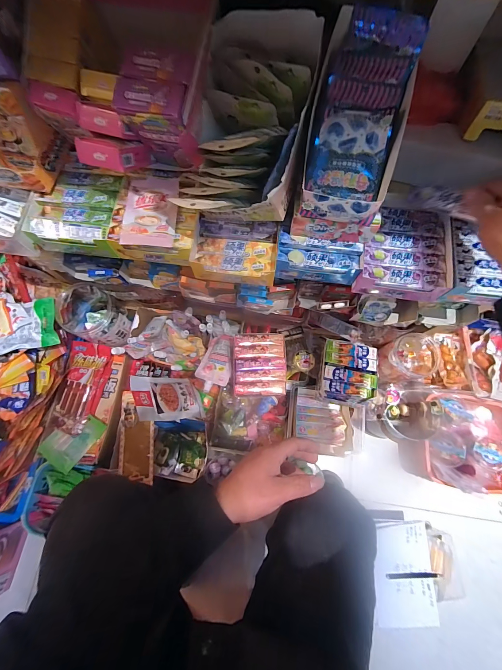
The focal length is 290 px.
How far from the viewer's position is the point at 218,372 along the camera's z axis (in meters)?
0.748

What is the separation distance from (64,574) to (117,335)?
0.544m

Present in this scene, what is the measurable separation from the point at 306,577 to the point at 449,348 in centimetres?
75.8

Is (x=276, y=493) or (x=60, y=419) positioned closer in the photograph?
(x=276, y=493)

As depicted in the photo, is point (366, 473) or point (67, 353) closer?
point (67, 353)

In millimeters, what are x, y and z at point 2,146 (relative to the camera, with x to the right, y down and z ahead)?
(-359, -273, 417)

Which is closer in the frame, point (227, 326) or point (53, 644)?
point (53, 644)

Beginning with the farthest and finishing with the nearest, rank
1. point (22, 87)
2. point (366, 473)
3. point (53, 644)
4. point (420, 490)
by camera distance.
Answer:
point (366, 473), point (420, 490), point (22, 87), point (53, 644)

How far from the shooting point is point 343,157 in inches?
14.60

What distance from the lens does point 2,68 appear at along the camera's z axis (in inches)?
13.94

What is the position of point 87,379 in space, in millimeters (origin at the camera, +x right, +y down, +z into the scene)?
(-423, 115, 747)

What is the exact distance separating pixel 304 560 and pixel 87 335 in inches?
28.75

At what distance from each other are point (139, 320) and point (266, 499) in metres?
0.647

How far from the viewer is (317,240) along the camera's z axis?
0.443m

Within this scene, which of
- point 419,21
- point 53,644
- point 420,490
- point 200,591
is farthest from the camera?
point 420,490

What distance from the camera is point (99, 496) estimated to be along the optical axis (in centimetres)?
35.9

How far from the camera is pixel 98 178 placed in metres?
0.472

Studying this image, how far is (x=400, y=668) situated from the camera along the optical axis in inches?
29.46

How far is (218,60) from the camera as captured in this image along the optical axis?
36.6 centimetres

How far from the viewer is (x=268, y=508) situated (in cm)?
31.4

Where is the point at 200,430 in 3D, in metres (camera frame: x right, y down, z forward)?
(-0.134, 0.250, 0.760)

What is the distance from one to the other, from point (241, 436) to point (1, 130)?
0.777 metres

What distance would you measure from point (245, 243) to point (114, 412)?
0.550 metres
